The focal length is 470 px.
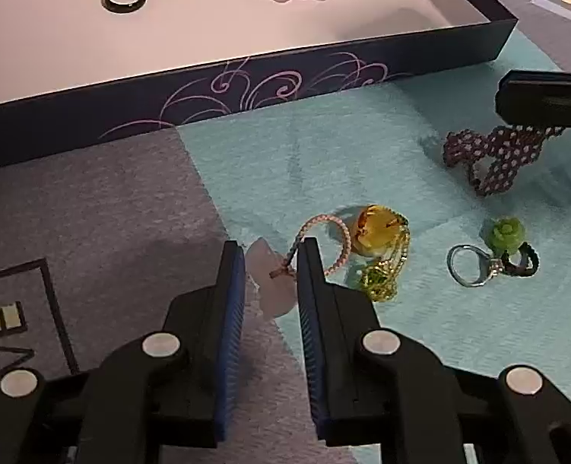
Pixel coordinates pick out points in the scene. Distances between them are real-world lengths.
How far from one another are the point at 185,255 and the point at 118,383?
8.4 cm

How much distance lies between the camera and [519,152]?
7.06 inches

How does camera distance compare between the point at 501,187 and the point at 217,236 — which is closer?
the point at 217,236

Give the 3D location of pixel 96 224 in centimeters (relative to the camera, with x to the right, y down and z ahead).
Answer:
(-6.5, -0.1, 15.2)

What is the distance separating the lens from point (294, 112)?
197 mm

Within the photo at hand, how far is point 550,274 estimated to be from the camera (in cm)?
17.7

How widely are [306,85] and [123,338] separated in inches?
4.96

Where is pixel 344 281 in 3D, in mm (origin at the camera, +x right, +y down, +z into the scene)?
(20, 17, 161)

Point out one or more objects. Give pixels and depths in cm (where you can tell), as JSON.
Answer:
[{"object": "green flower", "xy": [508, 232], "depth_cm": 17.5}, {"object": "dark blue tray", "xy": [142, 121], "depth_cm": 16.7}, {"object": "pink cord bracelet", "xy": [325, 246]}, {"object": "dark purple beaded bracelet", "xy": [496, 157]}, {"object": "pale charm", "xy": [268, 277], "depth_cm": 15.5}]

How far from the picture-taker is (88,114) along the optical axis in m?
0.15

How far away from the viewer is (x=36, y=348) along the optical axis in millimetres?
126

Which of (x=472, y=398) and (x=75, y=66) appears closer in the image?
(x=472, y=398)

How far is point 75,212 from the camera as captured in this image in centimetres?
15.2

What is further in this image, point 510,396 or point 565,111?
point 565,111

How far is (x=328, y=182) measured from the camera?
0.18 meters

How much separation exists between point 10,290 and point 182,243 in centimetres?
6.1

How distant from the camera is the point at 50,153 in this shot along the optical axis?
15.8 cm

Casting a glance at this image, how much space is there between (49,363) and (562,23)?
1.323 feet
